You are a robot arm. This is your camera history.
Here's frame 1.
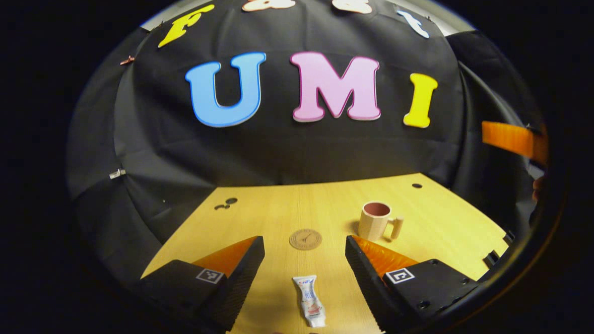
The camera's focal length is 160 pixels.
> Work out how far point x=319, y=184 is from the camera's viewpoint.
The distance between the lens and point x=319, y=184 is 75.4 cm.
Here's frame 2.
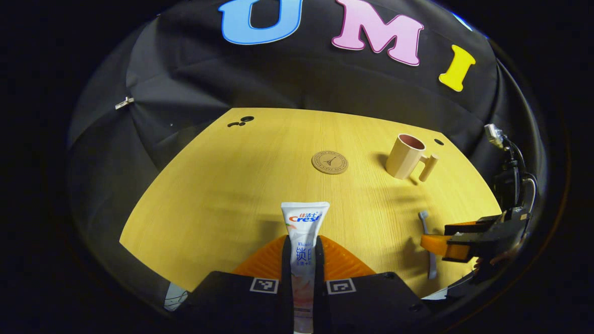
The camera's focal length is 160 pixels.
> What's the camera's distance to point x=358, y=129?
The camera sees point x=358, y=129 at a depth of 56.0 cm.
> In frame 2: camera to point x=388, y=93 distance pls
Along the camera's viewing axis, point x=388, y=93 is 52.1 cm out.
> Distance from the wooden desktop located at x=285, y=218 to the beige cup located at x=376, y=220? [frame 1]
The wooden desktop located at x=285, y=218 lies at a distance from the beige cup located at x=376, y=220 of about 29.7 cm.
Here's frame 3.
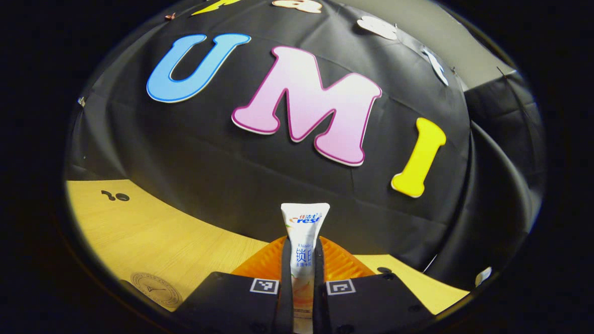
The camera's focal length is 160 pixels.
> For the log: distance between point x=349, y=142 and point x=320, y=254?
Measured in 3D, the distance from point x=349, y=142 to point x=320, y=254 is 35.3 cm.
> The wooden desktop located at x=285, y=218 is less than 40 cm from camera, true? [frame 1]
Nope
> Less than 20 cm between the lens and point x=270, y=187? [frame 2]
Nope
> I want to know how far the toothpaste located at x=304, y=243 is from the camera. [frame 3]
In camera coordinates, the toothpaste located at x=304, y=243 has a depth of 12.1 cm.
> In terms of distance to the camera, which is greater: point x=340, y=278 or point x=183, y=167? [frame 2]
Out of point x=340, y=278 and point x=183, y=167, the one further from the camera is point x=183, y=167.
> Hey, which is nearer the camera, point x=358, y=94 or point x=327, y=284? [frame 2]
Comparing point x=358, y=94 and point x=327, y=284, the smaller distance from the camera belongs to point x=327, y=284.
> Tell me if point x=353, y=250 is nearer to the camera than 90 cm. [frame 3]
Yep
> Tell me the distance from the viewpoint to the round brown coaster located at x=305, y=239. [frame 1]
From where the picture was taken, the round brown coaster located at x=305, y=239 is about 41.5 cm away.
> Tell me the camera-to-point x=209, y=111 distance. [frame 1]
The camera is separated from point x=209, y=111 by 51.8 cm.
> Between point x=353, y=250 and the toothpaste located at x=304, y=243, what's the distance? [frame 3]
The toothpaste located at x=304, y=243 lies at a distance from point x=353, y=250 of about 47.0 cm.
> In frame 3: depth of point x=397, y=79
The depth of point x=397, y=79 is 41.0 cm.
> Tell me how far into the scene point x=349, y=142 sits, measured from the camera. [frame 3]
Point x=349, y=142 sits 40.1 cm from the camera.
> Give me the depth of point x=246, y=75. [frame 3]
Point x=246, y=75 has a depth from the camera of 34.2 cm.
